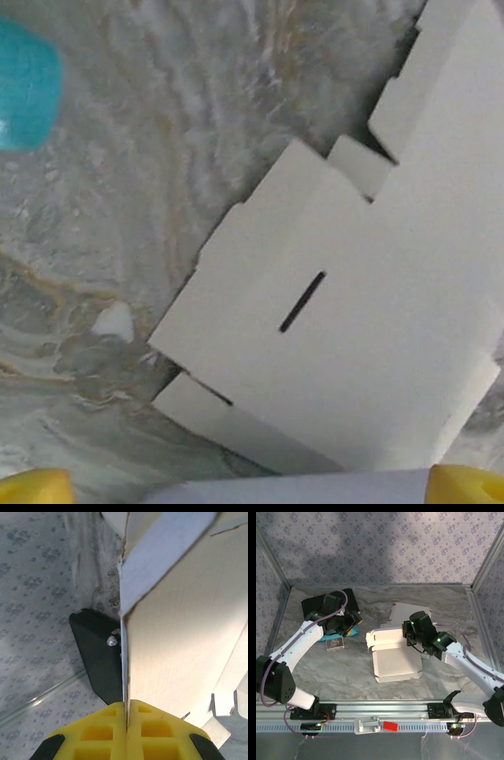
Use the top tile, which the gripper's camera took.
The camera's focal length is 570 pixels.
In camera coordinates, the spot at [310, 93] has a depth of 12 inches.
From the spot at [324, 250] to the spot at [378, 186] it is 2 inches.
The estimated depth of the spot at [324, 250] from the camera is 13 inches.
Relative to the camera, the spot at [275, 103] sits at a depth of 11 inches.
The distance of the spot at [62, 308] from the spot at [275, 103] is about 6 inches.
